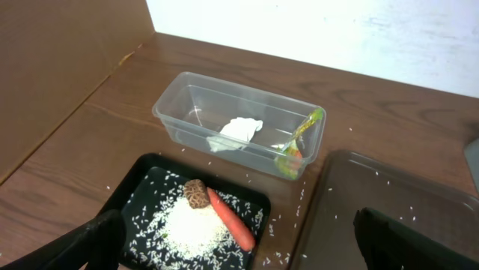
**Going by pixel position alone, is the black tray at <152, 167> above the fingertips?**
Yes.

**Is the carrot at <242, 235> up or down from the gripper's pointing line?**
It's down in the gripper's frame.

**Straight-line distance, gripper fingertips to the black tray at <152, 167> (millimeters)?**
roughly 440 millimeters

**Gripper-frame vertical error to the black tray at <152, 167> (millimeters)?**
It's 205 millimeters down in the gripper's frame.

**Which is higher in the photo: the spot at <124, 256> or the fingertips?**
In the photo, the fingertips appear higher than the spot at <124, 256>.

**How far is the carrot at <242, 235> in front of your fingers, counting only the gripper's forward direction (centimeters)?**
21.2 centimeters along the approach axis.

